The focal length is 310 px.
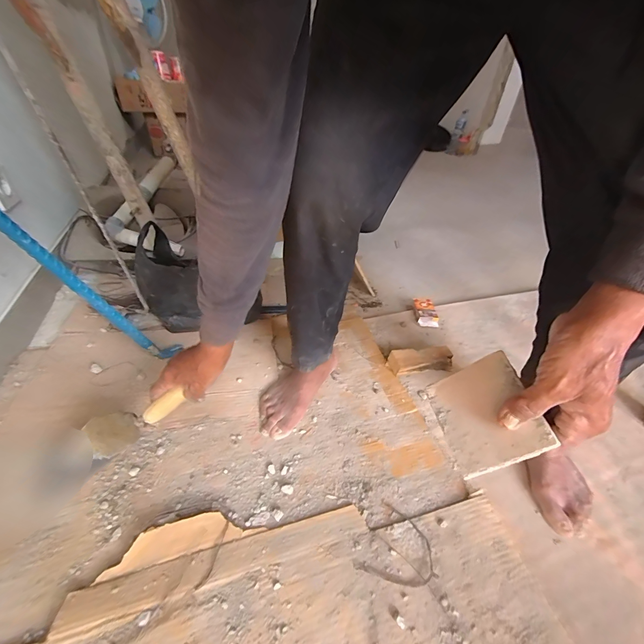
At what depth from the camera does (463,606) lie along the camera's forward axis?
39.8cm

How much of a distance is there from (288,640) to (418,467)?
0.30 meters

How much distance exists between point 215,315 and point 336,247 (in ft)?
0.57

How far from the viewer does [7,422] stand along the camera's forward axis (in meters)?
0.55

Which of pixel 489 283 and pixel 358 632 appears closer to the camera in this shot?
pixel 358 632

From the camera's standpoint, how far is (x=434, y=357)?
0.71 meters

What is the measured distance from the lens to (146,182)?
1013 millimetres

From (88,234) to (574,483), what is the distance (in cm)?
129.4

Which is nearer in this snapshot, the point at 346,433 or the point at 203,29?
the point at 203,29

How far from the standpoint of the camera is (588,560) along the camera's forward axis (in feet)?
1.50

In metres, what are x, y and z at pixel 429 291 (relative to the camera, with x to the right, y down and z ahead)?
(0.356, -0.101, 1.021)

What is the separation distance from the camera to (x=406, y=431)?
1.959ft

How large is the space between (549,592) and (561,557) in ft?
0.21

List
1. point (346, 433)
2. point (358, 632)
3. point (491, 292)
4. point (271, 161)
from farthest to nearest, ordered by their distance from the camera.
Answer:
1. point (491, 292)
2. point (346, 433)
3. point (358, 632)
4. point (271, 161)

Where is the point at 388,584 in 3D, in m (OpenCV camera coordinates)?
(0.088, 0.347, 0.409)

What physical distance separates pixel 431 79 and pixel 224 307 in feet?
1.12

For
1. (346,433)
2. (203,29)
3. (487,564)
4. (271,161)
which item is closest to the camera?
(203,29)

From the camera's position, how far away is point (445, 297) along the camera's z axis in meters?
0.98

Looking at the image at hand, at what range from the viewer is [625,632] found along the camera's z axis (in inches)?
15.47

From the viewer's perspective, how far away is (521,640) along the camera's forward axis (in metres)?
0.38

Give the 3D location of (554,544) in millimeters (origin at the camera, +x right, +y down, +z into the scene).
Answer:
(355, 341, 473)

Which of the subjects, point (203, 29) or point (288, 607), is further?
point (288, 607)

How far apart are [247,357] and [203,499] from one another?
290 millimetres
